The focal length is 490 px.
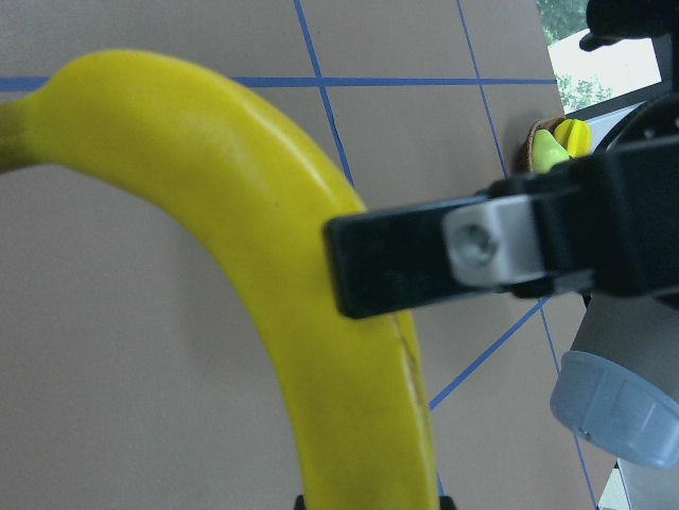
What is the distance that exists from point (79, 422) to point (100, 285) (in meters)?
0.092

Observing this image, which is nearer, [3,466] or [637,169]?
[637,169]

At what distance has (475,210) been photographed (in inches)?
3.85

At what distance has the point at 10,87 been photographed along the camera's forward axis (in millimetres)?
323

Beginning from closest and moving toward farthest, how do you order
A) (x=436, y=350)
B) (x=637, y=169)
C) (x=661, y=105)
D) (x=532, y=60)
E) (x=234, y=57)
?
(x=637, y=169)
(x=661, y=105)
(x=234, y=57)
(x=436, y=350)
(x=532, y=60)

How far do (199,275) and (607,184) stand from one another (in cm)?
35.2

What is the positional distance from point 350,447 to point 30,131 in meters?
0.110

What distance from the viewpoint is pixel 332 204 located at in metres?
0.112

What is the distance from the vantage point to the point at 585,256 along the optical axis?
97 millimetres

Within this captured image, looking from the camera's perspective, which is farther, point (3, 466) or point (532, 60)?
point (532, 60)

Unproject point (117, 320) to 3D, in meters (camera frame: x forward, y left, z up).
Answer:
(0.350, 0.158, -0.045)

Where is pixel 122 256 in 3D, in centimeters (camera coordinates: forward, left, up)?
(35.9, 15.8, 0.0)

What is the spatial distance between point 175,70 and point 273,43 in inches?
16.56

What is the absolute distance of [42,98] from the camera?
12.1 cm

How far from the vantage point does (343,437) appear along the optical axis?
0.109m

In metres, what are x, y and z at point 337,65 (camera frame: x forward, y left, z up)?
(0.568, 0.002, 0.221)

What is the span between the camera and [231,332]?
416 mm

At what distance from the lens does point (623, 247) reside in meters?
0.091

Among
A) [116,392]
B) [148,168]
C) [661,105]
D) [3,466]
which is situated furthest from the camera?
[116,392]

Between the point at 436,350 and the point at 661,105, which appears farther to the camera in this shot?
the point at 436,350

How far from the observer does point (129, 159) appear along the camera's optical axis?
115 mm

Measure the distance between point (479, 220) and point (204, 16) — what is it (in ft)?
1.413

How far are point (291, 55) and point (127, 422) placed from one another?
38.1cm
